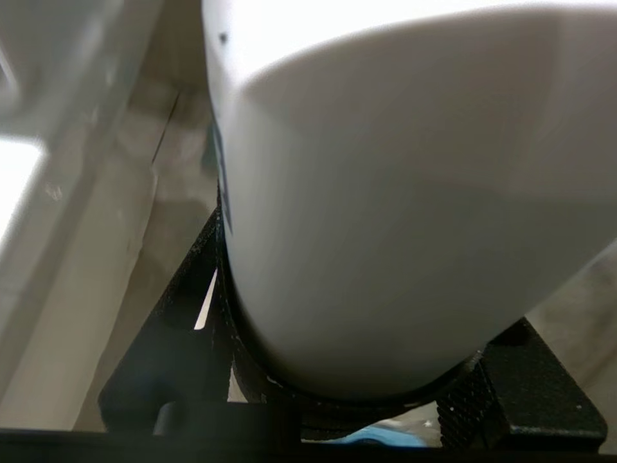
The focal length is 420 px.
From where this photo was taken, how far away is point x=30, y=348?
19.6 centimetres.
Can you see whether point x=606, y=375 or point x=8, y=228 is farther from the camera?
Point x=606, y=375.
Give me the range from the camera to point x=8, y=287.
15.8 centimetres.
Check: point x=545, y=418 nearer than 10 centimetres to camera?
Yes.
